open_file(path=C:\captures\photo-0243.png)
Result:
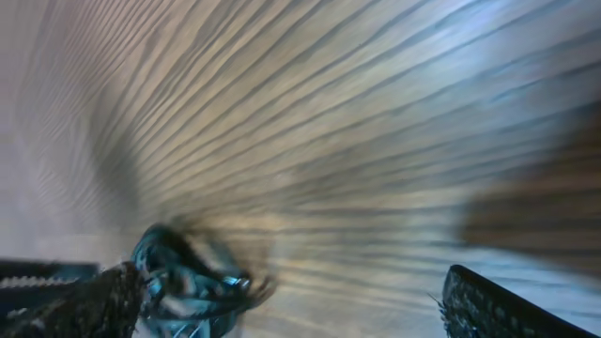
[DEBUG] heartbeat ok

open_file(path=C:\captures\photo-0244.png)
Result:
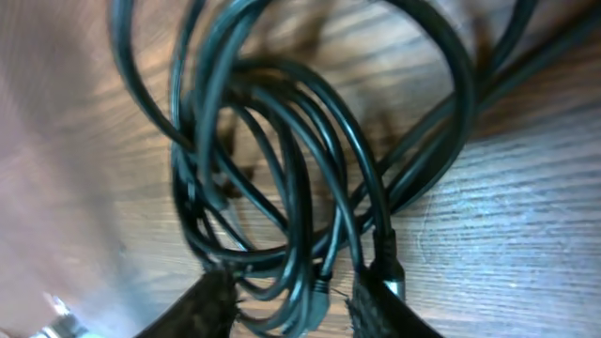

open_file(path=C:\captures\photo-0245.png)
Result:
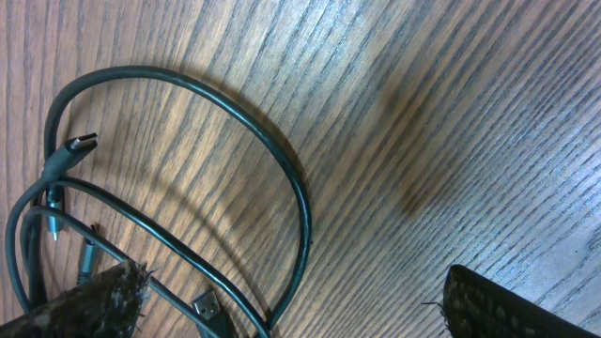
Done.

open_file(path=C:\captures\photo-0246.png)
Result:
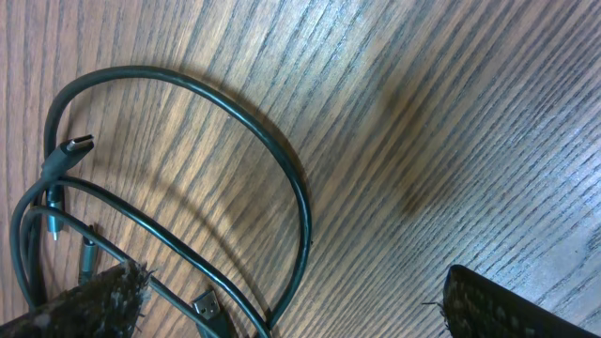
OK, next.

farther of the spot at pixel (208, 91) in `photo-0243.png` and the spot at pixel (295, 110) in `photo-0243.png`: the spot at pixel (208, 91) in `photo-0243.png`
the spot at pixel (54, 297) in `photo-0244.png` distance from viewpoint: 30.3 inches
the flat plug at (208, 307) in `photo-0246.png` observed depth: 6.5 inches
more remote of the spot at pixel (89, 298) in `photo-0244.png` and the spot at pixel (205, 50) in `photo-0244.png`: the spot at pixel (89, 298) in `photo-0244.png`
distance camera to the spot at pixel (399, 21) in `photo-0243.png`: 3.9 inches
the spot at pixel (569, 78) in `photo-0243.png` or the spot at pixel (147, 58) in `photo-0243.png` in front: the spot at pixel (569, 78) in `photo-0243.png`
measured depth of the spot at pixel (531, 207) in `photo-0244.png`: 3.8 inches
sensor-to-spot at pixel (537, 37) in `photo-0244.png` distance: 3.0 inches
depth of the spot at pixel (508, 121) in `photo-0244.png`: 3.5 inches
